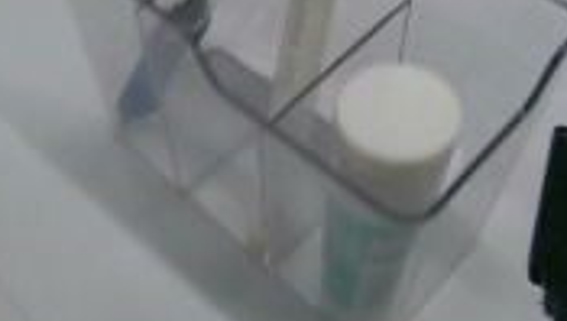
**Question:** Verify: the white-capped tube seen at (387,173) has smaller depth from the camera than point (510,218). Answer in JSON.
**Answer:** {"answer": true}

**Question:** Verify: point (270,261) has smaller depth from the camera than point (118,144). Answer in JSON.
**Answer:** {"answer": true}

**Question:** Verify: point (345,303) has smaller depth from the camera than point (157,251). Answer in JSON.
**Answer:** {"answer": true}

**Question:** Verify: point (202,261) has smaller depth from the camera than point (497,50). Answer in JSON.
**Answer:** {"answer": false}

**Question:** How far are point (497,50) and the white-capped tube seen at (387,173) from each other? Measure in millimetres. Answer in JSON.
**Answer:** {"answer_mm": 52}

